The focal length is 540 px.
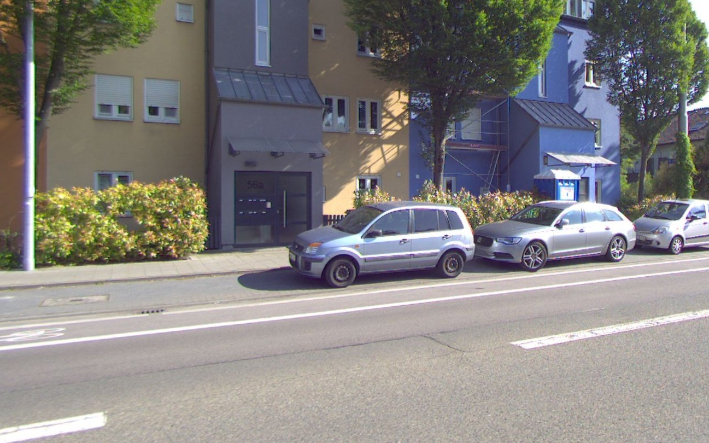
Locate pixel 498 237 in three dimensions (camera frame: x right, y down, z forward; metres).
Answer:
(3.34, 0.37, 12.17)

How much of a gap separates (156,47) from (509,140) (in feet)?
42.2

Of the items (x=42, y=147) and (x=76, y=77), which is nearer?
(x=76, y=77)

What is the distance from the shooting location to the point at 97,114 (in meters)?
16.5

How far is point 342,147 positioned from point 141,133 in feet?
20.7

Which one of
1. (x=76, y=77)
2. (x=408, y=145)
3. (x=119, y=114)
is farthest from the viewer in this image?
(x=408, y=145)

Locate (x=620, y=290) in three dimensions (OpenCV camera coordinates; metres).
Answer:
(3.91, 0.99, 7.57)

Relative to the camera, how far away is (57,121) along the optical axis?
633 inches

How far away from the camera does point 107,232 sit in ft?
42.0

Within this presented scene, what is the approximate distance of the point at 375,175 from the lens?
1973 centimetres

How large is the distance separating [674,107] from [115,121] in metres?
21.0

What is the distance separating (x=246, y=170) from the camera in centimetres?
1553

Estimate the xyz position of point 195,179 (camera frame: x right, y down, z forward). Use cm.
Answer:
(-394, -103, 1414)

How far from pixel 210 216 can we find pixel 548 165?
35.8 feet

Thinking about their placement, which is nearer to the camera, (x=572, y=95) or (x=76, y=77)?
(x=76, y=77)

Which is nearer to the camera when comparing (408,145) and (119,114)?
(119,114)

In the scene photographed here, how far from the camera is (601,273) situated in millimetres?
9963

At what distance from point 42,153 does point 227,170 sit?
16.9 ft

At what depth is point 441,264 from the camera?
37.8ft

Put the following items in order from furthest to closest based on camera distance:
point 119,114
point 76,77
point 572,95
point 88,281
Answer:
point 572,95
point 119,114
point 76,77
point 88,281

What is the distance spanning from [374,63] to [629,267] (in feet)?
33.2

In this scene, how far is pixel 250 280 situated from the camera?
11.0 metres

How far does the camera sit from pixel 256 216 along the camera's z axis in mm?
15684
